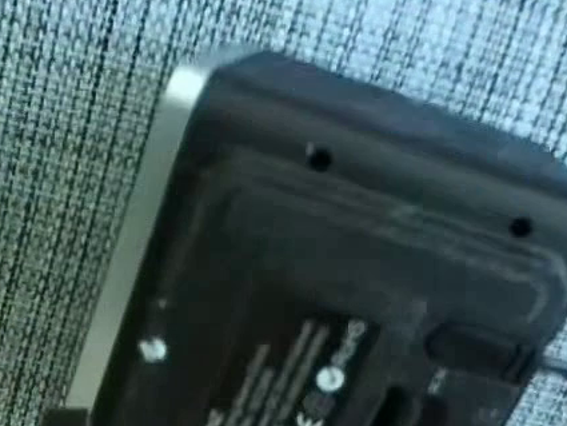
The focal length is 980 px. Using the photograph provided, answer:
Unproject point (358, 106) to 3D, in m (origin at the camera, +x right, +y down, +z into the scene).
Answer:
(0.013, -0.018, 0.177)

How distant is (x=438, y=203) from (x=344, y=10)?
0.079m

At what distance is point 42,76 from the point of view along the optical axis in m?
0.226

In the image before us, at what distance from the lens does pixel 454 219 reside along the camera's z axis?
0.168m

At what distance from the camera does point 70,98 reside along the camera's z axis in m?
0.228

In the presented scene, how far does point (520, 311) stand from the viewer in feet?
0.567

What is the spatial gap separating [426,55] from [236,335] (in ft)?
0.322

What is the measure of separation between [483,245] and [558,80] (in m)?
0.087

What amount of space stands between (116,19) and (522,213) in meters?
0.105

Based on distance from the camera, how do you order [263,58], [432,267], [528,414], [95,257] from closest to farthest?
[432,267] → [263,58] → [95,257] → [528,414]

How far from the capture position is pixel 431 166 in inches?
6.58

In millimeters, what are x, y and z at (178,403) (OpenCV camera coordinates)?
(-19, 34, 170)

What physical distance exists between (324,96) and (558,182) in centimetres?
4.2

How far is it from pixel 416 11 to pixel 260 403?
0.347 feet

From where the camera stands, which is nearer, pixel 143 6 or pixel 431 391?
pixel 431 391

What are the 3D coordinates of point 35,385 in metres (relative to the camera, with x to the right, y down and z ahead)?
(-0.065, 0.045, 0.248)

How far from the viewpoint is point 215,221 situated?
16.2cm

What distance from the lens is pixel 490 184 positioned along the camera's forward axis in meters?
0.169

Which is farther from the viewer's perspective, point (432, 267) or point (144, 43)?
point (144, 43)

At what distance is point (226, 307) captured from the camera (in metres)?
0.166

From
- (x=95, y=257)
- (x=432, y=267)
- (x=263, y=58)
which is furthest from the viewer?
(x=95, y=257)

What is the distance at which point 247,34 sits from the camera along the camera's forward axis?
0.230 m
